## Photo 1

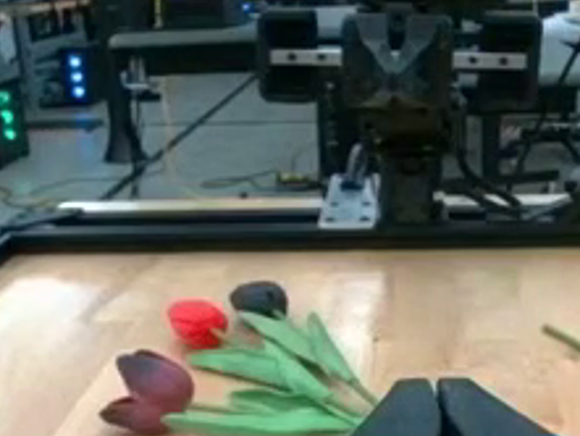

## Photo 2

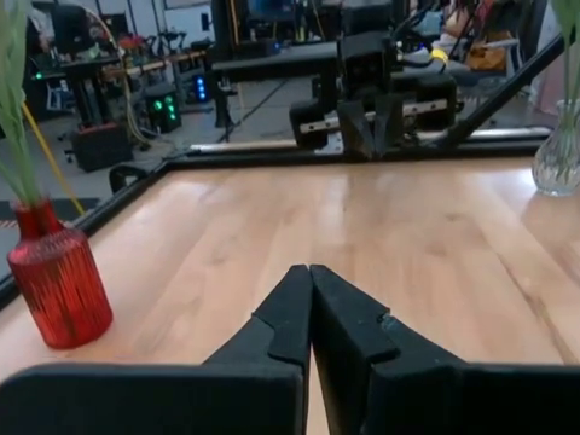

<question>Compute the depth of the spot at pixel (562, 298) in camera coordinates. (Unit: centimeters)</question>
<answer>33.3cm.</answer>
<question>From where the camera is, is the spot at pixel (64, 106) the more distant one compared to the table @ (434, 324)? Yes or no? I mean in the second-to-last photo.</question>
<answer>yes</answer>
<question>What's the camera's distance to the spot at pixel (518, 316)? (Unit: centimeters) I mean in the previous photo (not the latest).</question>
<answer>The depth is 59.6cm.</answer>
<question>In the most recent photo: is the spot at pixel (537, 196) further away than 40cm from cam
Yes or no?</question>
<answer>yes</answer>
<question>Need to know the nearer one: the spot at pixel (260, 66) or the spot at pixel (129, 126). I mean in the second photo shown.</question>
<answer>The spot at pixel (260, 66), by the look of it.</answer>
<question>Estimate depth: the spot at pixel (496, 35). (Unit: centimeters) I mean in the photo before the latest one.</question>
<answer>Maybe 56.6cm.</answer>
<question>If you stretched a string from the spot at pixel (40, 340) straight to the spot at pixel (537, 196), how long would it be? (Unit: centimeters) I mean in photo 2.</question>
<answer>Best guess: 58.1cm.</answer>
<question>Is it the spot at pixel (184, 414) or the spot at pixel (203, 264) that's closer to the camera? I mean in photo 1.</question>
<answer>That would be the spot at pixel (184, 414).</answer>
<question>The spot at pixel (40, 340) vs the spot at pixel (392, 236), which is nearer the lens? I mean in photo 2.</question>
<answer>The nearer one is the spot at pixel (40, 340).</answer>
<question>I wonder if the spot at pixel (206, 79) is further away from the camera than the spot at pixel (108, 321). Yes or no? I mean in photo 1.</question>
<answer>yes</answer>
